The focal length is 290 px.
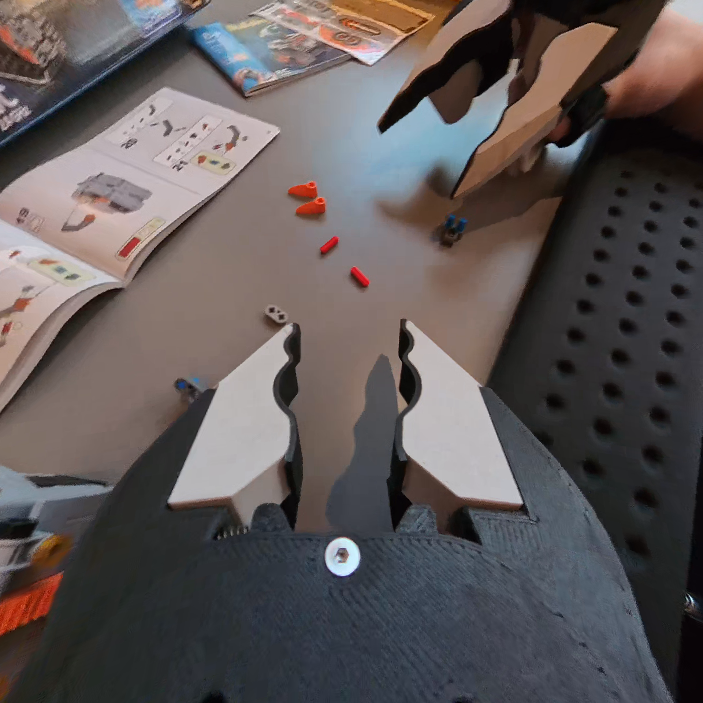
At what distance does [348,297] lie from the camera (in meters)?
0.193

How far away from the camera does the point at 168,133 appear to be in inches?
9.76

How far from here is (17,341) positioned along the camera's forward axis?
0.156 metres

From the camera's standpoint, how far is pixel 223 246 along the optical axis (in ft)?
0.676

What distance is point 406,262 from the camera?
0.205 meters

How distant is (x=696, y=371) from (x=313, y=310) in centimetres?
21.2

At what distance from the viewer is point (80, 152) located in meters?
0.233

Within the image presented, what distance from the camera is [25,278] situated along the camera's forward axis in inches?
6.62

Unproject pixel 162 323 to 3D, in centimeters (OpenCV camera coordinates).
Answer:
(-11.7, -1.7, 18.2)

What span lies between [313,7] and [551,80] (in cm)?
34.1

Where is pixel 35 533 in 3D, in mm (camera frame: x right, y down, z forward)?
(-93, 53, 87)

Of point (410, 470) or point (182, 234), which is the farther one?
point (182, 234)

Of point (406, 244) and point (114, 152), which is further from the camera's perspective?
point (114, 152)

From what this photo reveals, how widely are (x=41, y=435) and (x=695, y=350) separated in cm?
35.3

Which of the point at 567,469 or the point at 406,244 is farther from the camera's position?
the point at 406,244

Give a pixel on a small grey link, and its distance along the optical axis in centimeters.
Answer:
[275, 315], 18.3 centimeters

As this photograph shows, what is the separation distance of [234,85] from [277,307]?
0.827ft

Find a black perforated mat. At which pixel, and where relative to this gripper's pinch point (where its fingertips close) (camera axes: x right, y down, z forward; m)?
[616, 342], offset (0.145, 0.009, 0.008)

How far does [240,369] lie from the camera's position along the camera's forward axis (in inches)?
3.98
